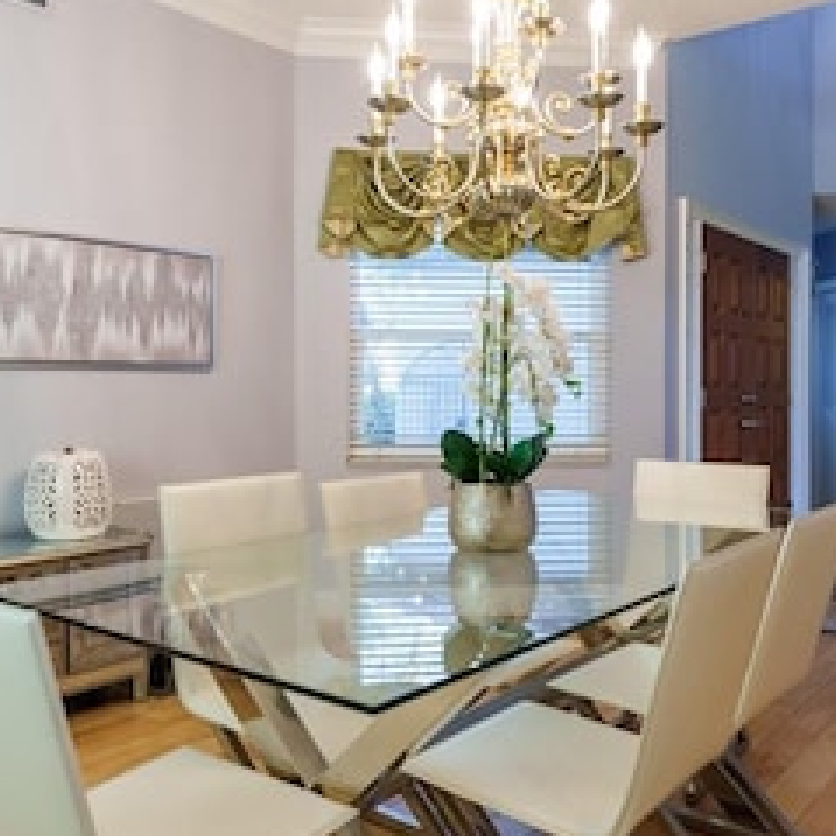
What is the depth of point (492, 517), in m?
2.10
